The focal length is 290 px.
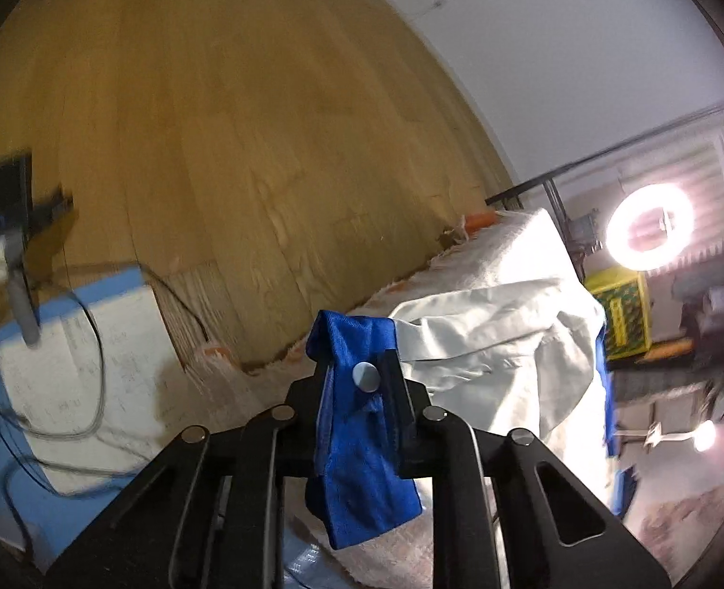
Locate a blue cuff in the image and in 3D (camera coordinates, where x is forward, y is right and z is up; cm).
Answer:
(355,439), at (9.3, -0.2, -5.0)

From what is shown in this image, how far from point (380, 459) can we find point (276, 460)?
0.048m

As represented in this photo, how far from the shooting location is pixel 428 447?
0.067 m

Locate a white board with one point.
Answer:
(80, 363)

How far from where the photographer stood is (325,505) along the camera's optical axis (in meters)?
0.078

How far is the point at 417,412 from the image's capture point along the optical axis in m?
0.078

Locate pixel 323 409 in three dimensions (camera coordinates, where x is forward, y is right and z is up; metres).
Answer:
(0.080, -0.011, -0.033)

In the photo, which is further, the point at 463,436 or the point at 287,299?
the point at 287,299

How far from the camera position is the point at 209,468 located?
57 millimetres

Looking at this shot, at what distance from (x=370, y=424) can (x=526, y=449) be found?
56mm

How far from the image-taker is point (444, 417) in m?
0.072

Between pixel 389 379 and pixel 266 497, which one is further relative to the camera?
pixel 389 379

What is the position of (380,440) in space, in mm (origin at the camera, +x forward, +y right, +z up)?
(96, 7, -53)

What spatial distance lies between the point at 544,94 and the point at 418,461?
1.583m

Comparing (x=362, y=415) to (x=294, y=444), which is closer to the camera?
(x=294, y=444)

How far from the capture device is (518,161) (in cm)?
123.5

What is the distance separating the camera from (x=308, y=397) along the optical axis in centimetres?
8.2

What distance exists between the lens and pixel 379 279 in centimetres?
55.4

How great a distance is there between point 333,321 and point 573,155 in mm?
1528
